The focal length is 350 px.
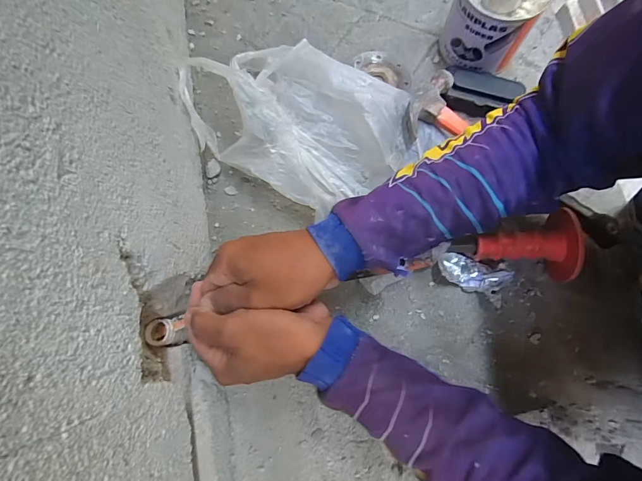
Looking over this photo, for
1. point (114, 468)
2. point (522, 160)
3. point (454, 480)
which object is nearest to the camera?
point (114, 468)

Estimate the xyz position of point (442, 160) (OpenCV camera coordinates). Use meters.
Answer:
(0.103, -0.068, 0.299)

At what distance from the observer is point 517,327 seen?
38.7 centimetres

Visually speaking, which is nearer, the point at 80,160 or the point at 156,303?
the point at 80,160

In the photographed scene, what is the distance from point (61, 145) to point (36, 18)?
62mm

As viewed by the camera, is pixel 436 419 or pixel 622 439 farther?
pixel 622 439

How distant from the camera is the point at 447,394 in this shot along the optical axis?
27.4cm

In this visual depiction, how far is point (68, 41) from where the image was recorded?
0.630 feet

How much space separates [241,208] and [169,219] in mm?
139

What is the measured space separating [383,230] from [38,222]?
0.707 feet

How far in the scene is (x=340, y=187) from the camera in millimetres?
395

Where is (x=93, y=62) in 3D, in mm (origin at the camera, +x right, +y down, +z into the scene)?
(-138, -109, 213)

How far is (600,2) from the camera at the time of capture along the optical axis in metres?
1.21

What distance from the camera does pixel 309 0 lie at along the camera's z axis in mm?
485

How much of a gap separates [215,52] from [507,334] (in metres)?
0.51

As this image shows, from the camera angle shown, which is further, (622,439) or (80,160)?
(622,439)

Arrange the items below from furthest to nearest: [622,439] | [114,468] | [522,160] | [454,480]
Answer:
[622,439]
[522,160]
[454,480]
[114,468]

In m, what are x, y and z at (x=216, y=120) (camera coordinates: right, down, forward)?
(-0.133, -0.153, 0.447)

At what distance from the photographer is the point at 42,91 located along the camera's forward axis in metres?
0.16

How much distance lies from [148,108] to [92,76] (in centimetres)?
7.9

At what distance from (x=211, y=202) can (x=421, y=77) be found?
1.024 ft

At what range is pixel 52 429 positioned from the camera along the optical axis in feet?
0.44

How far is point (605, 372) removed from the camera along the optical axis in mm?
379
